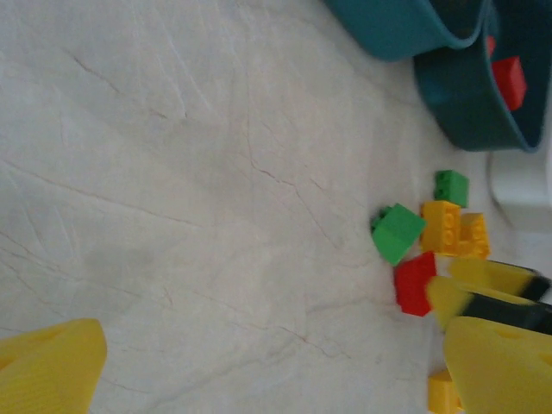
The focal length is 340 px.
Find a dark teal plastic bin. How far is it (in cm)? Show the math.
Location: (393, 29)
Opposite edges: (348, 30), (479, 30)
Span in pixels = 479 - 348 = 131 px
Actual span ≈ 9.6 cm
Depth = focal length * actual span / span in pixels = 340 * 9.6 / 131 = 24.9 cm
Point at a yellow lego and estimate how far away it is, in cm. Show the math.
Location: (442, 215)
Opposite edges: (440, 253), (441, 201)
Span in pixels = sqrt((441 - 440)^2 + (253 - 201)^2) = 52 px
Actual span ≈ 4.7 cm
Depth = focal length * actual span / span in pixels = 340 * 4.7 / 52 = 30.7 cm
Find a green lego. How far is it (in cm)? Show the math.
Location: (398, 228)
Opposite edges: (379, 249), (410, 210)
Span in pixels = sqrt((410 - 379)^2 + (249 - 210)^2) = 50 px
Actual span ≈ 4.0 cm
Depth = focal length * actual span / span in pixels = 340 * 4.0 / 50 = 27.2 cm
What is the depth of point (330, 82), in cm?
24.8
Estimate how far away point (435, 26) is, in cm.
21.6
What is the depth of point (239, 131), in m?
0.20
